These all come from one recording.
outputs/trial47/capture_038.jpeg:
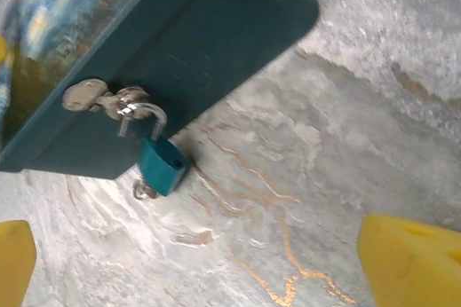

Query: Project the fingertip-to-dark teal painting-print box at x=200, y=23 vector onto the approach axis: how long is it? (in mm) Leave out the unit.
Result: 60
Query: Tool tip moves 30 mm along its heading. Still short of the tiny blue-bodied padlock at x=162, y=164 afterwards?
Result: Yes.
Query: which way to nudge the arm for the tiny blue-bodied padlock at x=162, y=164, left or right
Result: left
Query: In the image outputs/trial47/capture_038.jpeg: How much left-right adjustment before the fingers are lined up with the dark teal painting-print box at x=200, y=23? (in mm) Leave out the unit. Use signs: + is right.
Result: 2
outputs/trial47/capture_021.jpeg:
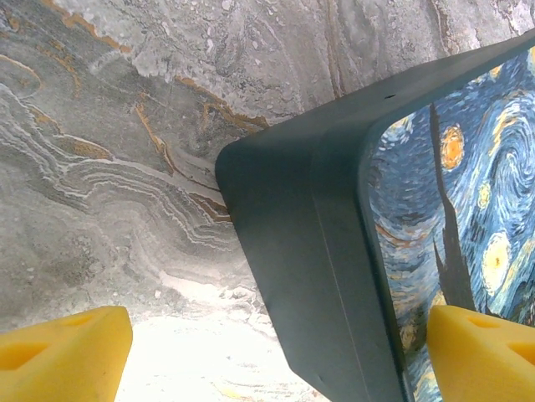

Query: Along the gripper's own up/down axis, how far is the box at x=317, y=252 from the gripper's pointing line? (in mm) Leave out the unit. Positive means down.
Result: -20
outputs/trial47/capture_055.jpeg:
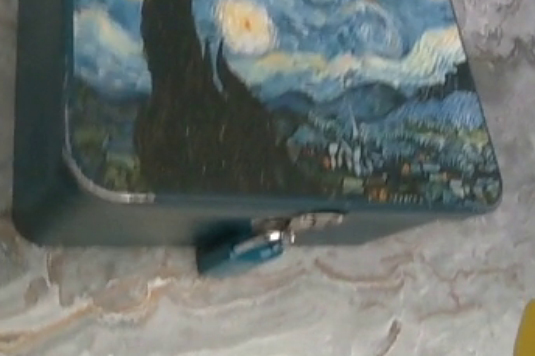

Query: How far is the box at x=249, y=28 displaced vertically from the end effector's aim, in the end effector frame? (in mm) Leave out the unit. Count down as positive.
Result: -7
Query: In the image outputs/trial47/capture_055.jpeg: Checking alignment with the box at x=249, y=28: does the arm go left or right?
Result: right
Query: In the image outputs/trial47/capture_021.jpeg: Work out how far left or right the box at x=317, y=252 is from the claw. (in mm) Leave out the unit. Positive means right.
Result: 11
